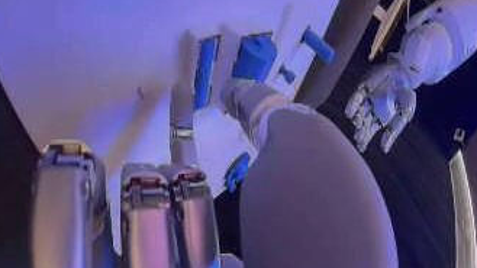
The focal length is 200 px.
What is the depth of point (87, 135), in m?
0.117
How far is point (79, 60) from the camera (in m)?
0.088
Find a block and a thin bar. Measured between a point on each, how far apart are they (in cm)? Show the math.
Block: at (254, 58), depth: about 14.3 cm
Thin bar: at (206, 71), depth: about 14.4 cm
Difference across the image: about 3.7 cm
Depth difference = 14.4 - 14.3 = 0.1 cm
Distance = sqrt(difference across the image^2 + depth difference^2) = sqrt(3.7^2 + 0.1^2) = 3.7 cm
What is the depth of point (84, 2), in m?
0.074
